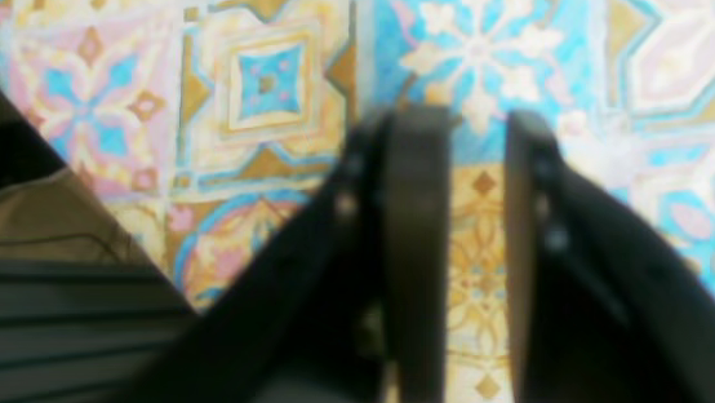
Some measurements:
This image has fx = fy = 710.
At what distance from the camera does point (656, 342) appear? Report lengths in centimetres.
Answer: 6.6 centimetres.
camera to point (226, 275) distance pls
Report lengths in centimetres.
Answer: 29.7 centimetres.
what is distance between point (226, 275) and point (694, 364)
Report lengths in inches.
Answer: 9.8 inches.
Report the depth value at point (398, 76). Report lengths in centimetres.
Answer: 27.8 centimetres.
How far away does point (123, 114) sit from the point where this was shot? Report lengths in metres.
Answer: 0.326 metres.
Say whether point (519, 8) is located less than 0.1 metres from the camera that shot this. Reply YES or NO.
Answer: NO.
